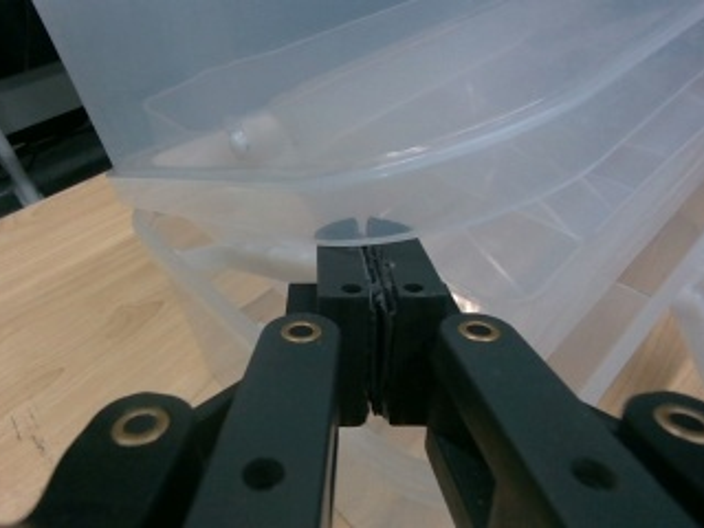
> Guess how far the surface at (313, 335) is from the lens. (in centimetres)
7.6cm
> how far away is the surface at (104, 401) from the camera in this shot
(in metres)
0.243m
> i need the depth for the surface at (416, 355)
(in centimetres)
8.5cm
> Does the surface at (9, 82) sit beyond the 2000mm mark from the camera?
no
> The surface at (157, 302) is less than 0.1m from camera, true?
no
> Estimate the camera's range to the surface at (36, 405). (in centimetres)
24.2cm
